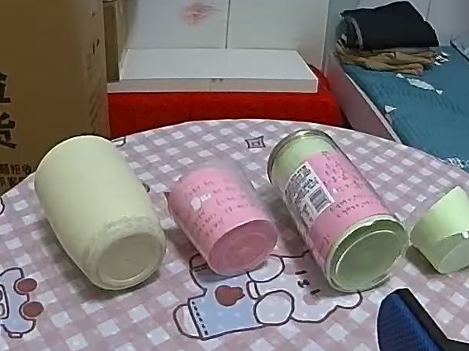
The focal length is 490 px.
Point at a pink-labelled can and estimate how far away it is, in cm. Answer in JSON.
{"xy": [216, 206], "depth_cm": 34.4}
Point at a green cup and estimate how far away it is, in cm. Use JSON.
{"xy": [453, 238], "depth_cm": 32.7}
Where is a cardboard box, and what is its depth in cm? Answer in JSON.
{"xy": [1, 35], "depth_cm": 99.7}
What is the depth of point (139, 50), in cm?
174.8
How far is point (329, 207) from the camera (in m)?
0.332
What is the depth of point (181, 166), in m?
0.491
